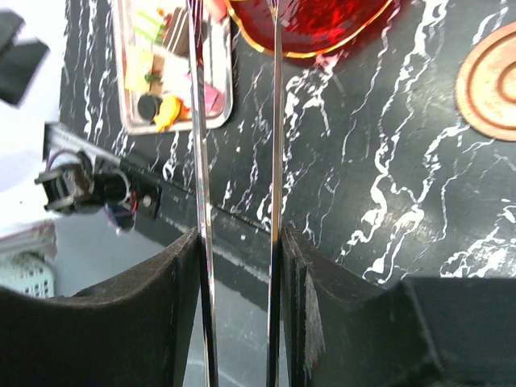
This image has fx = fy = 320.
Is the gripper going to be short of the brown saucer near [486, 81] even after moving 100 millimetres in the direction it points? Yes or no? Yes.
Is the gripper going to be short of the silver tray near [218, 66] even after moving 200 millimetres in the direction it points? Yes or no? Yes.
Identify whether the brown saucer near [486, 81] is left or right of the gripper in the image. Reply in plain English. To line up with the brown saucer near [486, 81], the gripper must shift right.
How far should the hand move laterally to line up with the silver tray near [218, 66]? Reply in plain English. The lateral shift required before the jaws line up with the silver tray near [218, 66] is 46 millimetres to the left.
